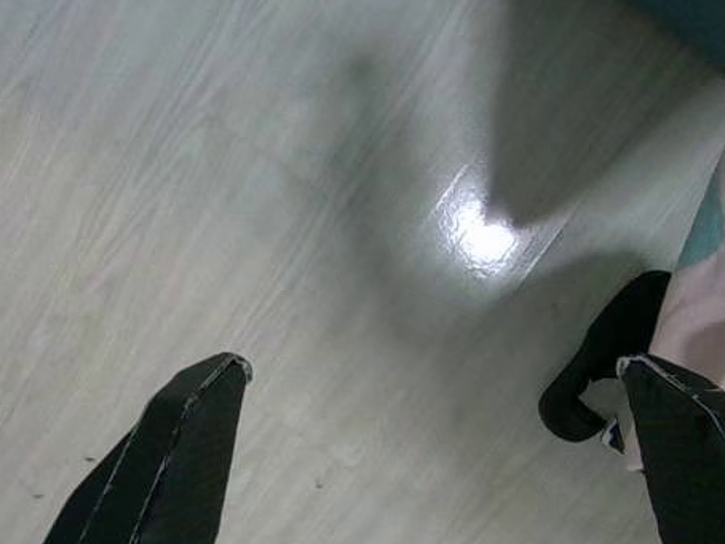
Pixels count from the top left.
Quick one: depth of the wood floor seen at (144, 123)? I need it in inches.
23.3 inches.

Not the pixel distance, the real one: how far is the wood floor seen at (144, 123) from point (561, 219)? I need it in inches.
14.9 inches.

Find the distance between point (35, 334) and the camera. I need it in inches.
24.9 inches.

How far does point (313, 174) lie from the point of view of this shot? I need it in inches.
22.8 inches.

Camera distance of point (83, 31)? I need it in inches.
23.1 inches.

What distance is point (561, 219) from the camera at? I need it in inches.
21.9 inches.

how far away is point (35, 334) from point (566, 219)
I need it in inches.
19.7 inches.

Given 53 inches, is point (53, 80) nearer the camera than that? True or false?
True.

